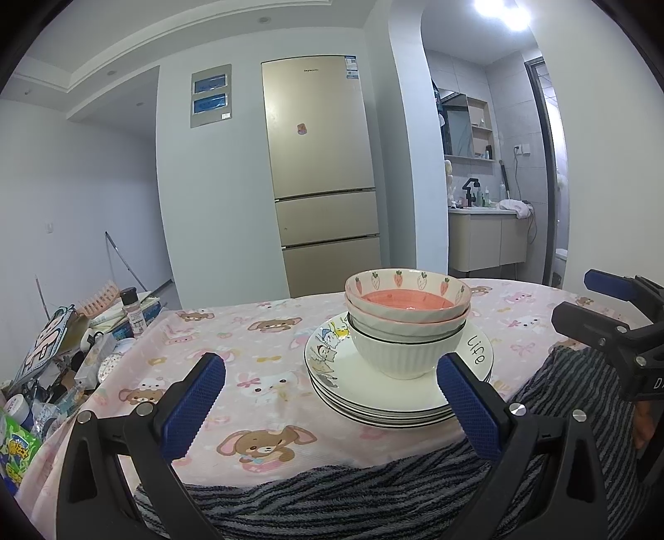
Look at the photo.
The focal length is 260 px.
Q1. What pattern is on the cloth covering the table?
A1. The pink tablecloth is printed with cartoon animals, including brown ones with big ears.

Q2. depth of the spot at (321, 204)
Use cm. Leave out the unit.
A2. 123.2

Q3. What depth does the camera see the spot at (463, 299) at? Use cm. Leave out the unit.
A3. 20.9

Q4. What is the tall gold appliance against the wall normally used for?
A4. Keeping food cold

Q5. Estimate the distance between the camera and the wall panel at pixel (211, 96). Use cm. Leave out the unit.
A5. 134.4

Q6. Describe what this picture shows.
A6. Black gripper jaws with blue pads are in front of a table holding bowls stacked on plates, with a tall fridge and a bathroom sink area in the background.

